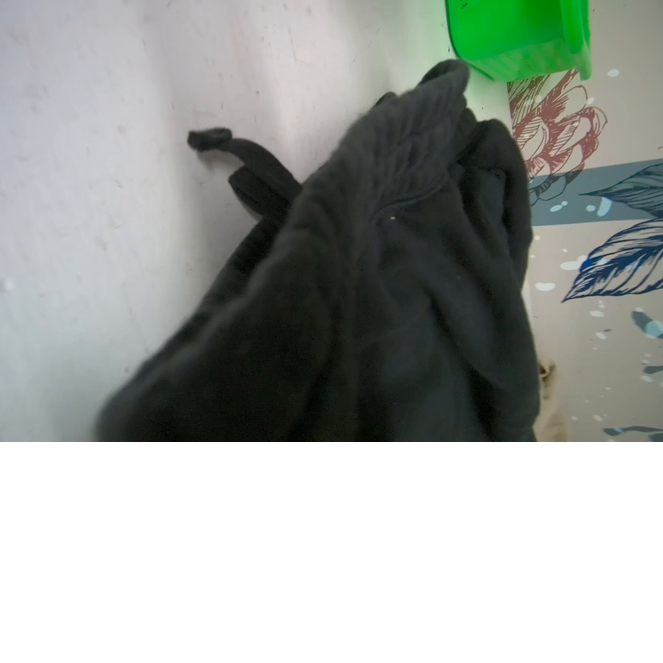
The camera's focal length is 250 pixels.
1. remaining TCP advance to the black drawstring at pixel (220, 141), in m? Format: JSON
{"answer_m": 0.042}
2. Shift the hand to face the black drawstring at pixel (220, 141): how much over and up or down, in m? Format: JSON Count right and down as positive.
{"right_m": -0.034, "down_m": -0.068}
